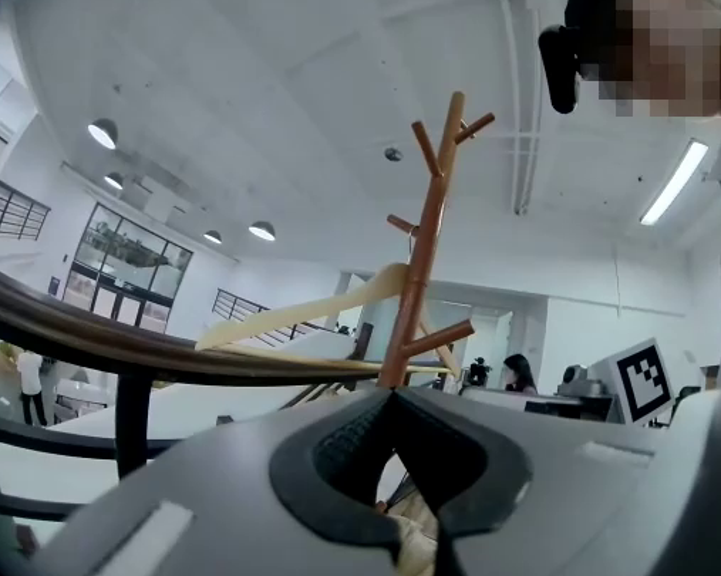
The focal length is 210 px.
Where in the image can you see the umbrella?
(420, 551)

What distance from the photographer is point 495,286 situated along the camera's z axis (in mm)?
2586

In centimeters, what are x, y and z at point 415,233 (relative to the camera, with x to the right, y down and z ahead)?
(8.5, -8.4, 31.8)

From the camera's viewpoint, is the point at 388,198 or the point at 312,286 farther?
the point at 312,286

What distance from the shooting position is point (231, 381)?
16.13 inches

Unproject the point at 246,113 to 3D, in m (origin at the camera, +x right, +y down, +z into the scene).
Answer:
(-1.783, -2.554, 2.530)

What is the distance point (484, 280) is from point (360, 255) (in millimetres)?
2160

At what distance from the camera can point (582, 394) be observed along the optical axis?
121 millimetres

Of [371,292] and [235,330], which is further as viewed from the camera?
[371,292]

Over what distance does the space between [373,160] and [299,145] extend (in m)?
1.225

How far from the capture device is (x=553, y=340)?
2.011 m

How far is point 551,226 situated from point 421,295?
3427mm

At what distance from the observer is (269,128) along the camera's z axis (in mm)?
2787

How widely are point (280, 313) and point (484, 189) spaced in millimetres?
3463

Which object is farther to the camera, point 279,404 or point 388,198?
point 388,198

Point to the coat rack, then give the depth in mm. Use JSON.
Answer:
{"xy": [420, 280], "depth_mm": 278}

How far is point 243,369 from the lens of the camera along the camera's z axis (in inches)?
16.97

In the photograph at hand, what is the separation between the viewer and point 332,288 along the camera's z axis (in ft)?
13.703

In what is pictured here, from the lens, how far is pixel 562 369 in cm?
185.9
